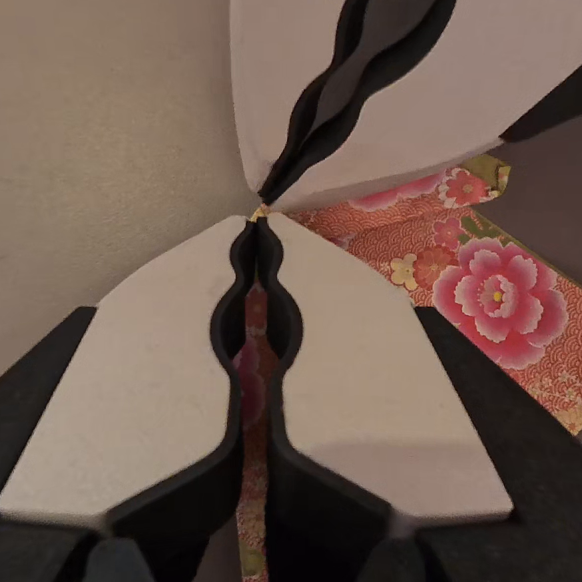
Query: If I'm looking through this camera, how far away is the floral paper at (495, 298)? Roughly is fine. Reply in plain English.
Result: The camera is separated from the floral paper at (495, 298) by 15 centimetres.
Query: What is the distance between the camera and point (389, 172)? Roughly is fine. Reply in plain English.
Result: Point (389, 172) appears at a camera distance of 11 centimetres.
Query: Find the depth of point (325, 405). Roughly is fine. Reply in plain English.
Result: In this image, the depth of point (325, 405) is roughly 8 centimetres.
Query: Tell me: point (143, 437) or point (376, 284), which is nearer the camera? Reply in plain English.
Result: Of point (143, 437) and point (376, 284), the one in front from the camera's view is point (143, 437).
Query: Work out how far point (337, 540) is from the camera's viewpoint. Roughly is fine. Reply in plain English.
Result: From the lens, point (337, 540) is about 7 centimetres away.
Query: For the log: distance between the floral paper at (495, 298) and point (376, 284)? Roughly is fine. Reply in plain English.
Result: From the floral paper at (495, 298) to point (376, 284) it is 6 centimetres.
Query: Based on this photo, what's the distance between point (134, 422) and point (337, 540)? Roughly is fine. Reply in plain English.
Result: A straight line from point (134, 422) to point (337, 540) would be 3 centimetres long.
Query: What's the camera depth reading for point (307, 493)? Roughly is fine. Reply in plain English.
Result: Point (307, 493) is at a depth of 7 centimetres.
